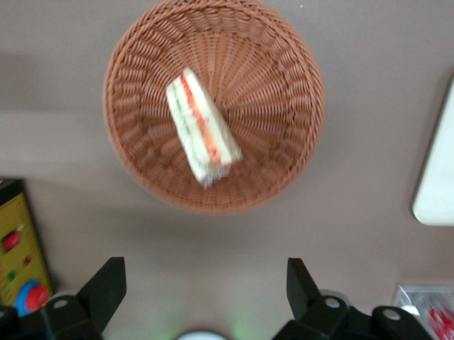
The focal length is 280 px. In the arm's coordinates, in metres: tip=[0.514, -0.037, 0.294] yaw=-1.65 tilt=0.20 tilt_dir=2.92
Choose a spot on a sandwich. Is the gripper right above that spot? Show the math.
Sandwich: pixel (202, 127)
Where the gripper would land: (221, 168)
Error right in the image ≈ -0.023 m
Error up in the image ≈ 0.040 m
Image right, in the arm's axes = (cos(yaw), sin(yaw)) = (cos(-1.65), sin(-1.65)) = (-0.079, -0.997)
Image up, in the arm's axes = (-sin(yaw), cos(yaw)) = (0.997, -0.079)
Move = error right · image right + error up · image up = -0.023 · (-0.079, -0.997) + 0.040 · (0.997, -0.079) = (0.042, 0.020) m
Goal = tip + move = (0.514, -0.037) + (0.042, 0.020) = (0.556, -0.017) m
Length of the move = √(0.042² + 0.020²) = 0.047 m
Lined up (within 0.02 m)? 0.047 ≥ 0.02, so no
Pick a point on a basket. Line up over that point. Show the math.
Basket: pixel (284, 78)
Where the gripper would land: (221, 168)
Error right in the image ≈ 0.084 m
Error up in the image ≈ 0.092 m
Image right, in the arm's axes = (cos(yaw), sin(yaw)) = (cos(-1.65), sin(-1.65)) = (-0.079, -0.997)
Image up, in the arm's axes = (-sin(yaw), cos(yaw)) = (0.997, -0.079)
Move = error right · image right + error up · image up = 0.084 · (-0.079, -0.997) + 0.092 · (0.997, -0.079) = (0.085, -0.091) m
Goal = tip + move = (0.514, -0.037) + (0.085, -0.091) = (0.599, -0.128) m
Length of the move = √(0.085² + (-0.091)²) = 0.125 m
Lined up already (within 0.02 m)? 0.125 ≥ 0.02, so no
